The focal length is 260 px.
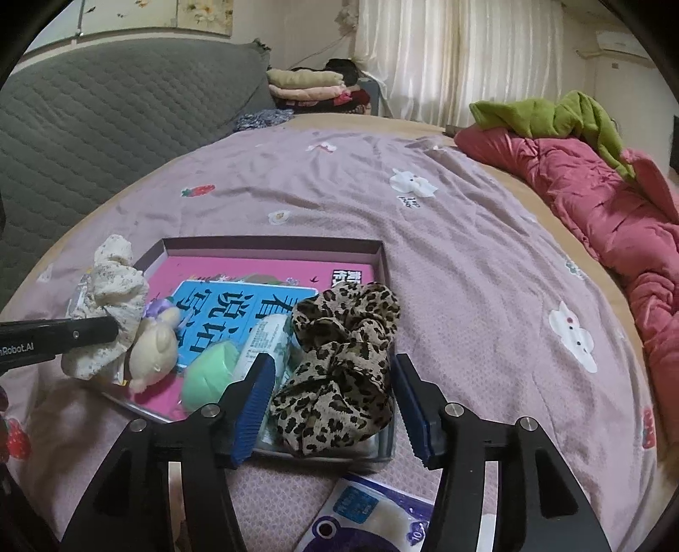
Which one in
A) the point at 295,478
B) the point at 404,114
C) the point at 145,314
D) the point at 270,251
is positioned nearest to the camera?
the point at 295,478

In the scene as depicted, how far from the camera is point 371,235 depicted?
0.334 m

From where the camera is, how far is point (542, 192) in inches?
21.43

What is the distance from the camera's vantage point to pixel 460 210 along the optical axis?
0.397 metres

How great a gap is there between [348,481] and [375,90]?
2.768m

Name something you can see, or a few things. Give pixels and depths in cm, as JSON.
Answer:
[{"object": "leopard-print fabric scrunchie", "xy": [340, 374], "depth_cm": 12.3}, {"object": "shallow purple-rimmed pink box", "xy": [272, 246], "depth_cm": 30.4}]

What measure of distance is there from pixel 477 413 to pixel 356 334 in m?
0.127

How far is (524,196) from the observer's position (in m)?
0.536

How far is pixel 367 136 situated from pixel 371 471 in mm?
888

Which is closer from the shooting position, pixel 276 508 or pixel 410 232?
pixel 276 508

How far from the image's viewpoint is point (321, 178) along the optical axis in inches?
18.58

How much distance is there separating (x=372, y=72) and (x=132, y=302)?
109.52 inches

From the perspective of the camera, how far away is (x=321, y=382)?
0.425 feet

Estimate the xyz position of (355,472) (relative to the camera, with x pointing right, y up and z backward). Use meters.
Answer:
(0.013, -0.114, -0.136)

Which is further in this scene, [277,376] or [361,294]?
[361,294]

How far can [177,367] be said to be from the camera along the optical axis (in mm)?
191

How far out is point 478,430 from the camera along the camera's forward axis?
0.061 metres

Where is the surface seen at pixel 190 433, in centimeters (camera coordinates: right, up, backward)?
(-4.2, -4.2, -6.0)
